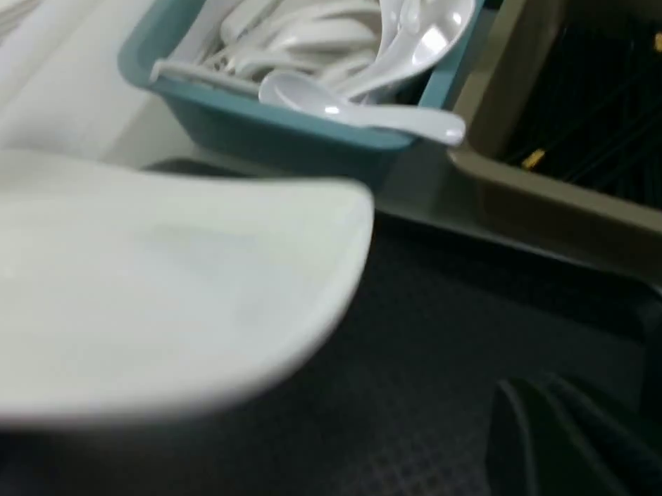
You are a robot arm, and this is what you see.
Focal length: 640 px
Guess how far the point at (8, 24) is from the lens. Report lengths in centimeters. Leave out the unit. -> 52.7
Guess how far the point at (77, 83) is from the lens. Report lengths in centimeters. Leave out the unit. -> 44.7
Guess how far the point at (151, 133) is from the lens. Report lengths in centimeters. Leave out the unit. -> 53.8
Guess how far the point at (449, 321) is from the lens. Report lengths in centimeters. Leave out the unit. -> 42.9
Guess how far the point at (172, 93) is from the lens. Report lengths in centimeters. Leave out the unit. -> 43.6
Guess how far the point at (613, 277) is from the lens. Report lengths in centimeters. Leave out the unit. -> 42.8
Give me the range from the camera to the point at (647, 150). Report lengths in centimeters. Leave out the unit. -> 47.2
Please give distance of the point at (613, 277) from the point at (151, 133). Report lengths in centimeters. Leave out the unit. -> 37.3
